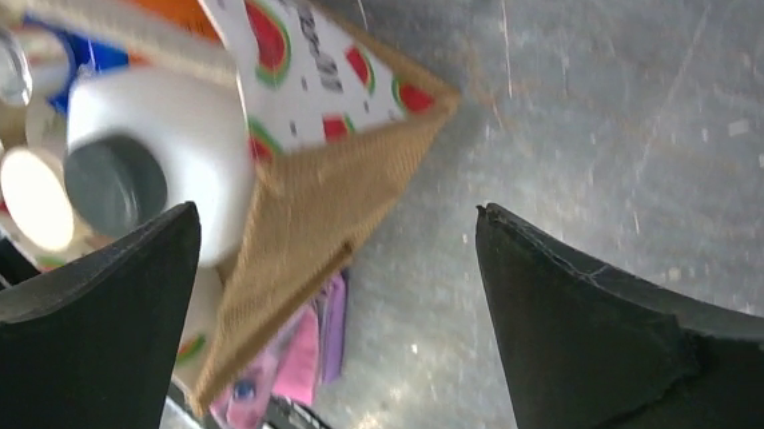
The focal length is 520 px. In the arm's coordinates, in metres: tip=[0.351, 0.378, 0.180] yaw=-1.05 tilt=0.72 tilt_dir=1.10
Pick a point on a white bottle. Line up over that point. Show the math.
White bottle: pixel (170, 154)
Spot straight below the gripper: (464, 113)
Error right in the picture ≈ -0.064 m
Error up in the picture ≈ 0.010 m, after correcting for the viewing angle (in raw pixels, the point is below the landing spot)
Picture right, in the arm's axes = (cos(yaw), sin(yaw)) = (cos(-1.05), sin(-1.05)) = (0.498, -0.867)
Picture up, in the arm's axes = (-sin(yaw), cos(yaw)) = (0.867, 0.498)
Move = error right * picture right + error up * picture up = -0.064 * (0.498, -0.867) + 0.010 * (0.867, 0.498) = (-0.023, 0.060) m
New position = tip + move = (0.351, 0.378) + (-0.023, 0.060) = (0.328, 0.438) m
Distance to move = sqrt((-0.023)^2 + 0.060^2) = 0.064 m
Lined up already (within 0.02 m)? 0.064 >= 0.02, so no
